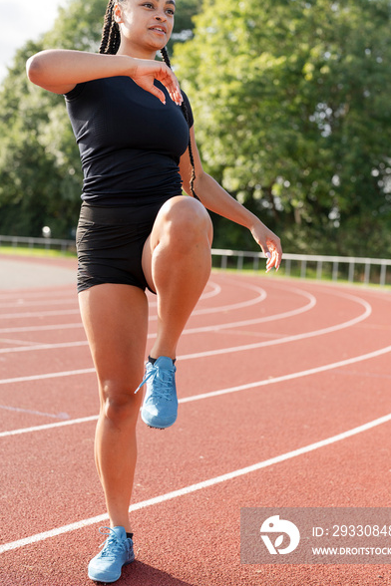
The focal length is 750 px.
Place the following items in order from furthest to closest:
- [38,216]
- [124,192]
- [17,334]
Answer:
[38,216]
[17,334]
[124,192]

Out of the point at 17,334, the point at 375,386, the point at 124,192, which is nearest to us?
the point at 124,192

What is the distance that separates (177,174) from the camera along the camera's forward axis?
2936 mm

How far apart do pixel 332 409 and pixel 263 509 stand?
2882mm

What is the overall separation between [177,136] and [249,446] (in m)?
2.96

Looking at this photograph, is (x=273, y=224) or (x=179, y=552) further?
(x=273, y=224)

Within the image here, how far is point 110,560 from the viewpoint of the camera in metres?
2.96

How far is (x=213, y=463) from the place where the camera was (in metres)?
4.83

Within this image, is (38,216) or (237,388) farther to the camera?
(38,216)

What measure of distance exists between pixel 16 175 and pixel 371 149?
78.2ft

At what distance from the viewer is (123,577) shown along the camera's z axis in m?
3.03

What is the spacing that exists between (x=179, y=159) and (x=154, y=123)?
245mm

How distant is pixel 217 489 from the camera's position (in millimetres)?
4296

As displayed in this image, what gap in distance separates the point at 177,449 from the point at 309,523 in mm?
1609

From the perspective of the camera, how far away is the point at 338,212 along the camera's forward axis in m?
34.2

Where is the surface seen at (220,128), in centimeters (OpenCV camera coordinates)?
(109, -706, 3201)

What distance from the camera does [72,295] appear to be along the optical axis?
1770cm

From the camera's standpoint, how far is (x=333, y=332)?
1263 centimetres

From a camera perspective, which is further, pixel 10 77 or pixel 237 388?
pixel 10 77

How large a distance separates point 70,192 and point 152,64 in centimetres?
3978

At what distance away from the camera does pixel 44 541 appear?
11.1 feet

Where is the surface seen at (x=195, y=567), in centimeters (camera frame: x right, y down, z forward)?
(0, 115, 317)

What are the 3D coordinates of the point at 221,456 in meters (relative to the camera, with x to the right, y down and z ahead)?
(0.17, 1.08, 5.00)
